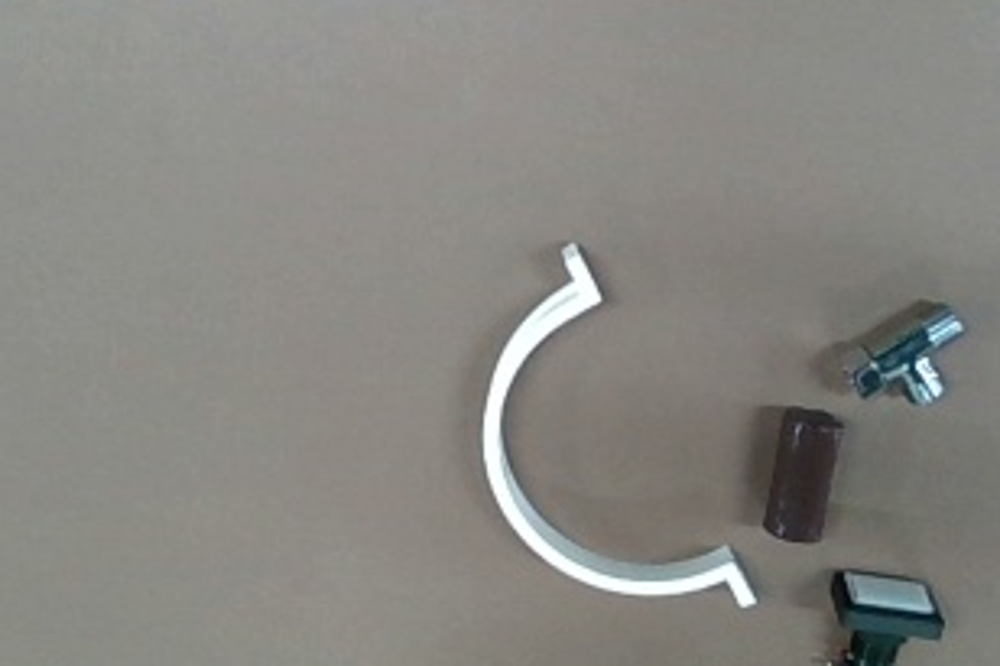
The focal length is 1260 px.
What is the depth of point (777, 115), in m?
0.603
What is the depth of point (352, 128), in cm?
61.0
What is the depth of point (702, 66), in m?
0.599
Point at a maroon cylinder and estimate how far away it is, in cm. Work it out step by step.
Location: (806, 462)
Opposite edges: (792, 542), (814, 410)
Apparent size = √((814 - 792)² + (542 - 410)²) = 134 px
Physical size ≈ 6.6 cm
Distance = focal length · physical size / apparent size = 1260 · 6.6 / 134 = 62.1 cm
